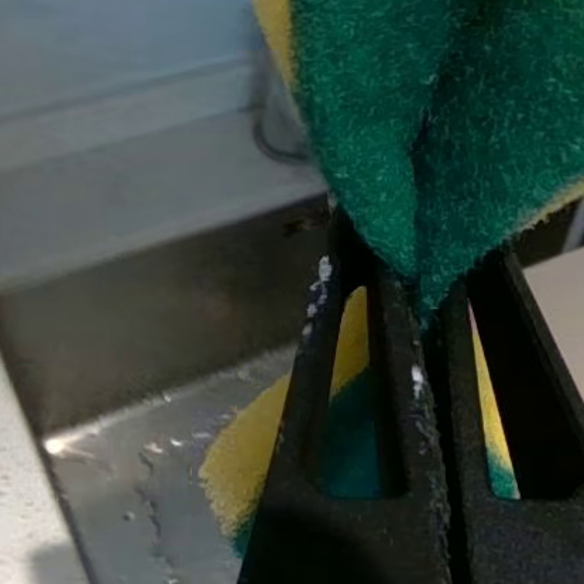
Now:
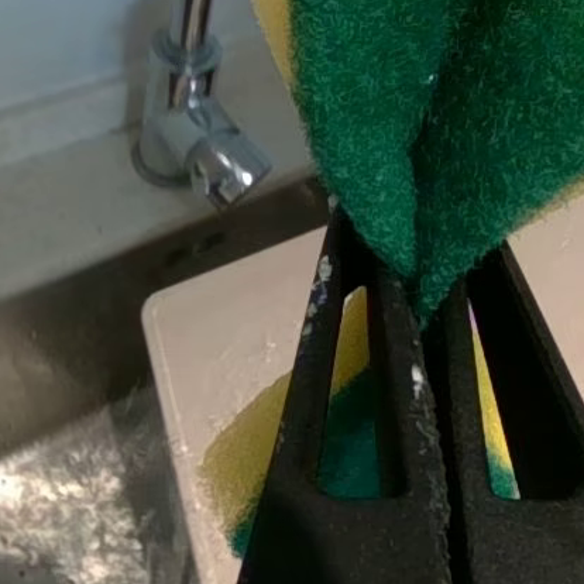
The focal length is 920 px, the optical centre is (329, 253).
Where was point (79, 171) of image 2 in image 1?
[205, 143]
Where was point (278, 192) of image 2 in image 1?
hidden
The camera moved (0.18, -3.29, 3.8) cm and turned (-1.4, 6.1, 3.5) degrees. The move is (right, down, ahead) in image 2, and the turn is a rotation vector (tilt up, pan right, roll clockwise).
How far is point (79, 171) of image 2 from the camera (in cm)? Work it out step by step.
Same point in image 1: (205, 143)
Lens distortion: small
Without the rotation = (205, 143) rotated by (1.4, -6.1, -3.5) degrees = (96, 129)
Disparity in y = 129 - 171 = -42 px
Pixels from centre = 129 - 253 = -124 px
Depth = (focal length * move down - pixels from centre * move ahead) / disparity = (920 * (-3.29) - (-124) * 3.8) / (-42) = (-3026.8 - (-471.2)) / (-42) = -2555.6 / (-42) = 60.8 cm
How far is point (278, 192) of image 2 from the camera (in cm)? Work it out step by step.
Same point in image 1: hidden, so can't triangulate
Estimated depth: about 64.5 cm
